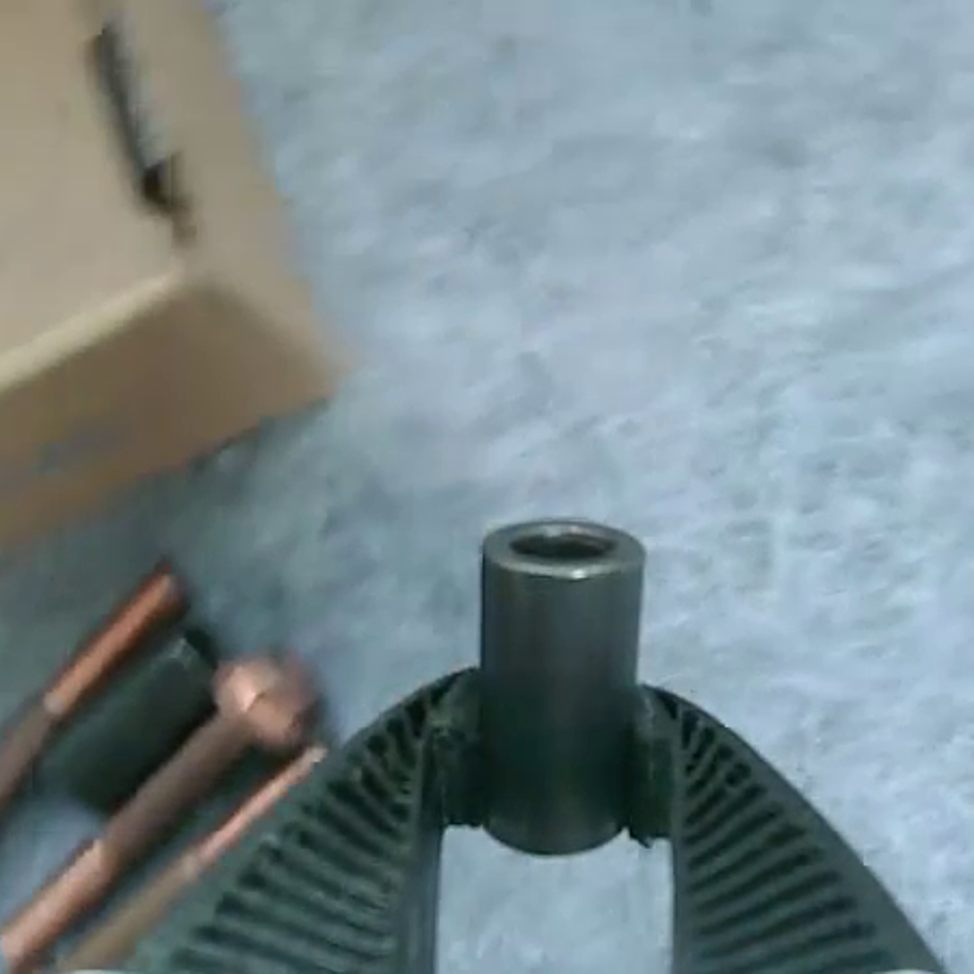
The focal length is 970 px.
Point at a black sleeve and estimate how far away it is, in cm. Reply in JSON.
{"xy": [563, 682], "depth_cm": 11.0}
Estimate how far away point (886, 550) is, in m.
0.173
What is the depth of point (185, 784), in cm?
17.8
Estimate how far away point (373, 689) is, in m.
0.184
